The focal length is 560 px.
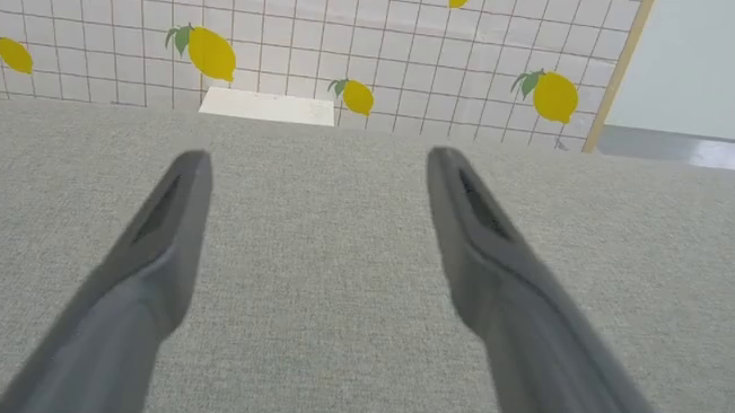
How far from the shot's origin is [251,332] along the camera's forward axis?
251 mm

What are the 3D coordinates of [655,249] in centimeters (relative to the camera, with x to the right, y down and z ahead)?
(17.0, 2.4, 35.5)

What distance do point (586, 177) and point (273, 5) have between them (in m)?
0.583

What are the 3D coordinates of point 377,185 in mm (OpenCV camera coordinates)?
(6, -15, 364)

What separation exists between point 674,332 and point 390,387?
153mm

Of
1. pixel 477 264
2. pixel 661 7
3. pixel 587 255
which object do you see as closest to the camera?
pixel 477 264

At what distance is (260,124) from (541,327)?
36.8cm

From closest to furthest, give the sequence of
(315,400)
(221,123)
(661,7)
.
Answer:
1. (315,400)
2. (221,123)
3. (661,7)

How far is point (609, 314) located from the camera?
301 millimetres

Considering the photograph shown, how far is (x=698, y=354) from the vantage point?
28.9 cm

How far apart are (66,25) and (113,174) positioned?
651mm

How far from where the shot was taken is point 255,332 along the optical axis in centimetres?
25.1

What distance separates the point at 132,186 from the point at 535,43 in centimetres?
75.3

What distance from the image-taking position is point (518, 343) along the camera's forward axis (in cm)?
7.7

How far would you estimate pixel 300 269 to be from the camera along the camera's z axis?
0.286 meters

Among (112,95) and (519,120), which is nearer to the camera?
(112,95)

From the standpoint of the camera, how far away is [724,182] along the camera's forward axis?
1.529ft

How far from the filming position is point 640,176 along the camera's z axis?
0.446 metres

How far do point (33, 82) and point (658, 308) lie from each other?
950mm

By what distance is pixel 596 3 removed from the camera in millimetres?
866

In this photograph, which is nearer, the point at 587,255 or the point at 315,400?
the point at 315,400

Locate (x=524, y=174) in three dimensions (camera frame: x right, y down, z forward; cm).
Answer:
(11.1, -2.5, 41.2)

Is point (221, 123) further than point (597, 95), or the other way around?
point (597, 95)
